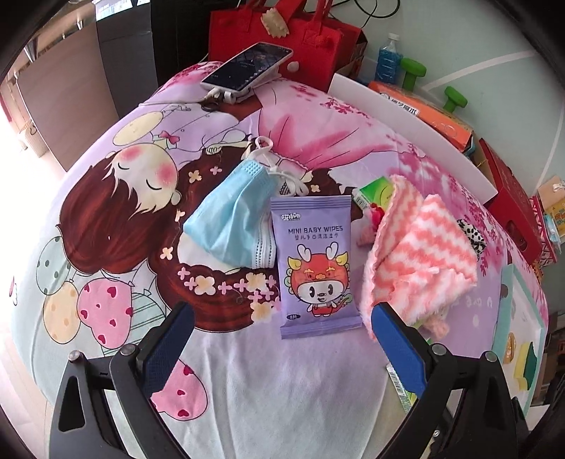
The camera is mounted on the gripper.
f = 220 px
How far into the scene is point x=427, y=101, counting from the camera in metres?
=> 0.336
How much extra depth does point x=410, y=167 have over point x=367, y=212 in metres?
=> 0.079
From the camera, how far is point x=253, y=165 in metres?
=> 0.157
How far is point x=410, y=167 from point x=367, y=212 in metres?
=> 0.158
